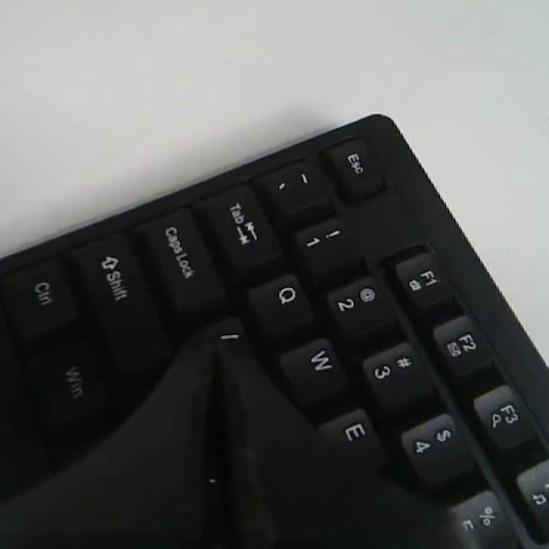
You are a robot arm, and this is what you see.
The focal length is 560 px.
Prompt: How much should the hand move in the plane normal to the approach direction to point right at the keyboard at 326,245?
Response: right: 1.2in; up: 0.9in

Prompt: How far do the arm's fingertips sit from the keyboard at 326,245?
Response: 2.3in

